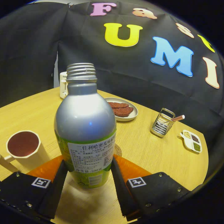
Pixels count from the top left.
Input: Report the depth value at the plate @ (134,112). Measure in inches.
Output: 19.2 inches
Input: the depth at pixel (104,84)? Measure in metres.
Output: 0.861 metres
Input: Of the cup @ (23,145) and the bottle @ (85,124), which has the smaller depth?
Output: The bottle
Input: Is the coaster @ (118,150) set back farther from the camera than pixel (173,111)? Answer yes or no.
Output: No
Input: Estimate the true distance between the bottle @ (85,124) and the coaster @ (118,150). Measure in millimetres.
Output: 250 millimetres
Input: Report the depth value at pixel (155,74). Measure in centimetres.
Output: 64.7 centimetres
